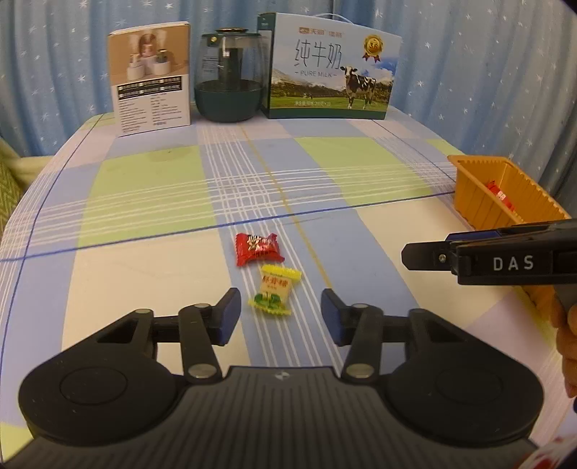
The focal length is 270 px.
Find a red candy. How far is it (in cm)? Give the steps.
Location: (259, 248)
Edges: (235, 250), (278, 245)
Size in the image = sqrt((278 - 235)**2 + (250 - 245)**2) = 43 px
True size ~ 3.7 cm
Distance = focal length * true size / size in the image = 270 * 3.7 / 43 = 23.2 cm
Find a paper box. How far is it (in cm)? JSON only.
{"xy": [151, 79], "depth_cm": 34.6}
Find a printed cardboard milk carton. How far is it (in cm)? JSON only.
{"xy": [330, 68], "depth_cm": 43.1}
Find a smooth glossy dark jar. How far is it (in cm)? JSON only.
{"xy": [228, 76], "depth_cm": 38.9}
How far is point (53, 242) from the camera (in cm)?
20.7
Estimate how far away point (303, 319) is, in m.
0.191
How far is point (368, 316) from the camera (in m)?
0.090
